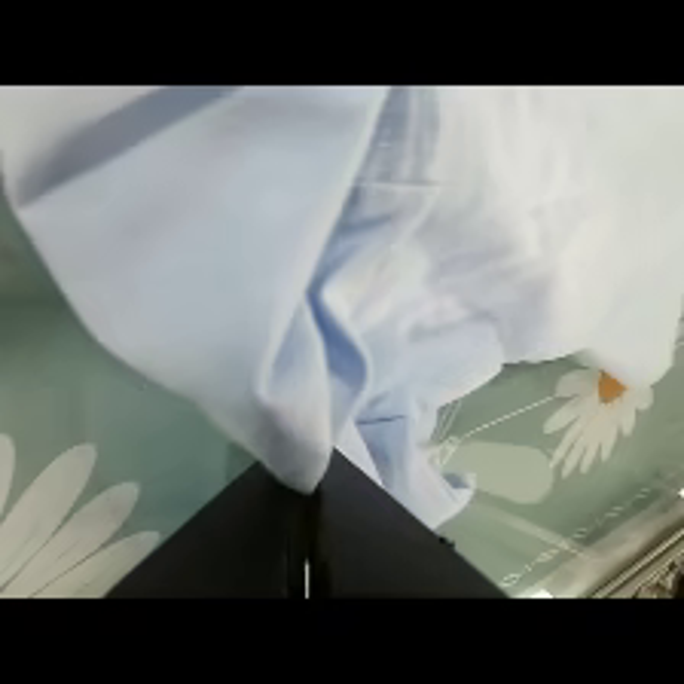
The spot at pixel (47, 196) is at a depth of 14.5 cm.
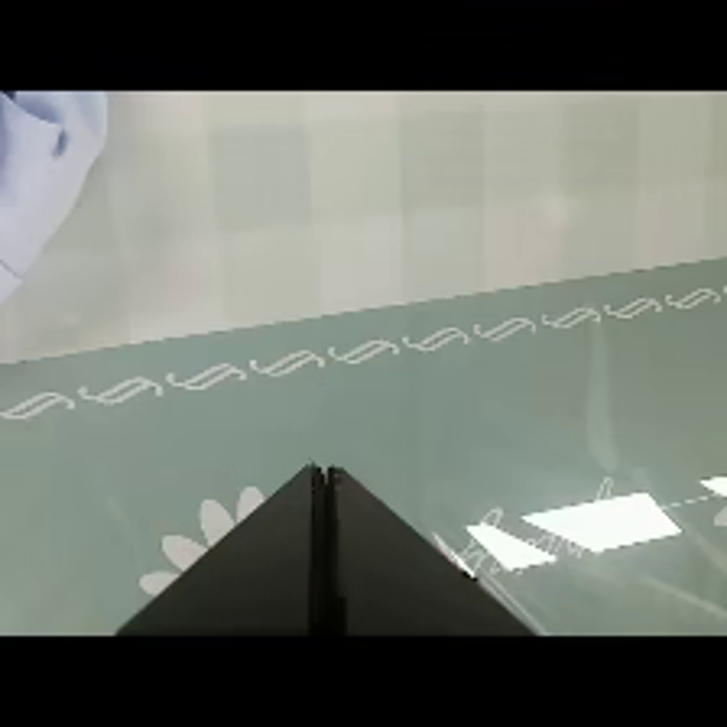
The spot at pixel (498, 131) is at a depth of 33.1 cm.
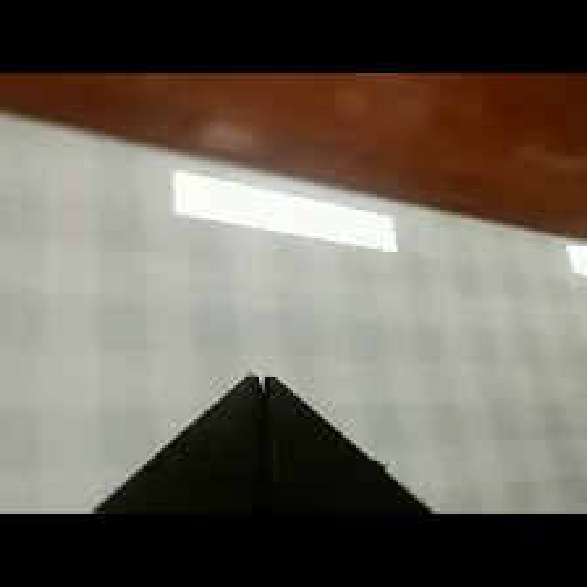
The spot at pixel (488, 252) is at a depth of 71.1 cm.
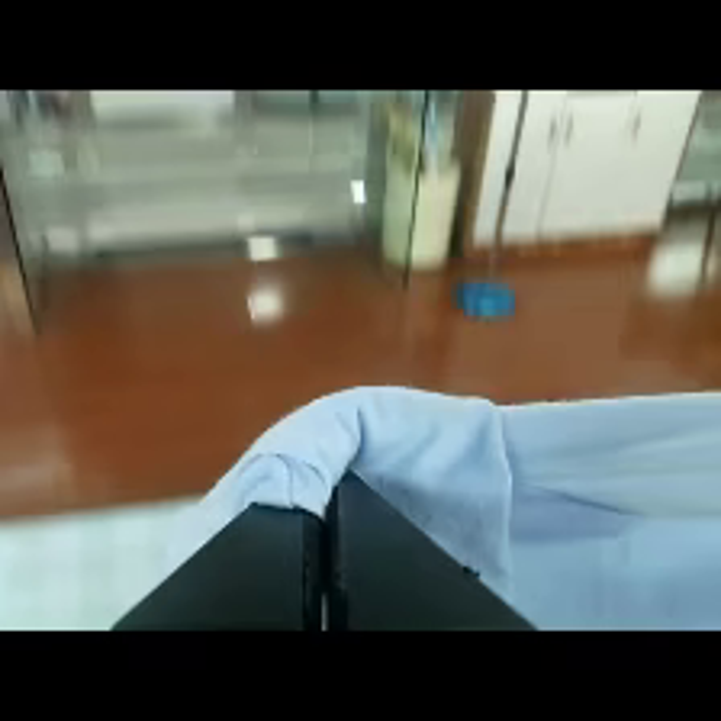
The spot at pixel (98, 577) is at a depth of 87.9 cm.
